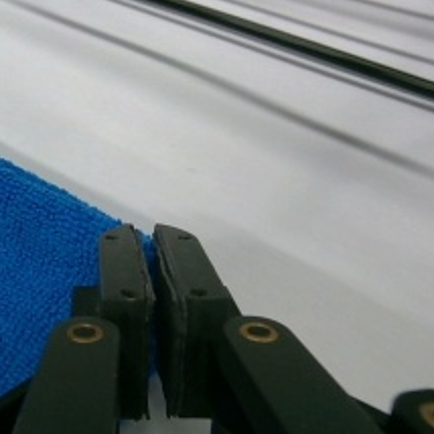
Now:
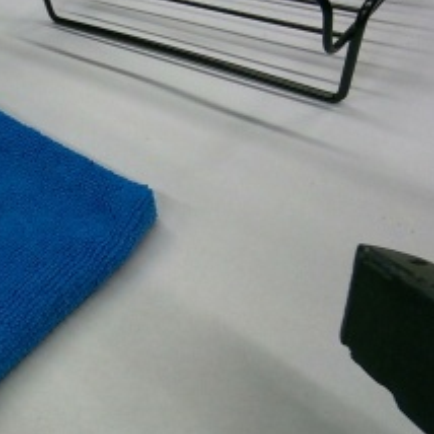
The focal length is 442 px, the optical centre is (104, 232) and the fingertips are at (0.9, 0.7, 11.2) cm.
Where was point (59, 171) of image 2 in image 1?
[45, 236]
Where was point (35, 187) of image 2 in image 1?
[12, 259]
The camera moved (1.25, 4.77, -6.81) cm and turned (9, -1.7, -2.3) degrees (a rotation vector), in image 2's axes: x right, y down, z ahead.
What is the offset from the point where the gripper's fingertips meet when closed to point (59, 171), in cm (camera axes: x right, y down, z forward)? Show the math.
In image 1: (45, 236)
Lens distortion: small
Without the rotation = (45, 236) rotated by (-9, 1.7, 2.3) degrees = (56, 304)
Disparity in y = 304 − 171 = 133 px
Pixels from centre = 304 − 232 = 72 px
Depth = (focal length × move down − pixels from centre × move ahead) ÷ disparity = (442 × 4.77 − 72 × (-6.81)) ÷ 133 = (2108.34 − (-490.32)) ÷ 133 = 2598.66 ÷ 133 = 19.5 cm
Right of the camera = (x − centre x) × depth ÷ focal length = (59 − 104) × 19.5 ÷ 442 = -2.0 cm
Down from the camera = (y − centre y) × depth ÷ focal length = (171 − 232) × 19.5 ÷ 442 = -2.7 cm
From the fingertips = (right, down, depth) − fingertips = (-2.0, -2.7, 19.5) − (0.9, 0.7, 11.2) = (-2.9, -3.4, 8.3) cm
Between the fingers? no
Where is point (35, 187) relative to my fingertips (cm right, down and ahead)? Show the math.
In image 1: (12, 259)
Lens distortion: small
Without the rotation = (12, 259) rotated by (-9, 1.7, 2.3) degrees = (21, 326)
Disparity in y = 326 − 187 = 139 px
Pixels from centre = 326 − 232 = 94 px
Depth = (focal length × move down − pixels from centre × move ahead) ÷ disparity = (442 × 4.77 − 94 × (-6.81)) ÷ 139 = (2108.34 − (-640.14)) ÷ 139 = 2748.48 ÷ 139 = 19.8 cm
Right of the camera = (x − centre x) × depth ÷ focal length = (35 − 104) × 19.8 ÷ 442 = -3.1 cm
Down from the camera = (y − centre y) × depth ÷ focal length = (187 − 232) × 19.8 ÷ 442 = -2.0 cm
From the fingertips = (right, down, depth) − fingertips = (-3.1, -2.0, 19.8) − (0.9, 0.7, 11.2) = (-4.0, -2.7, 8.6) cm
Between the fingers? no
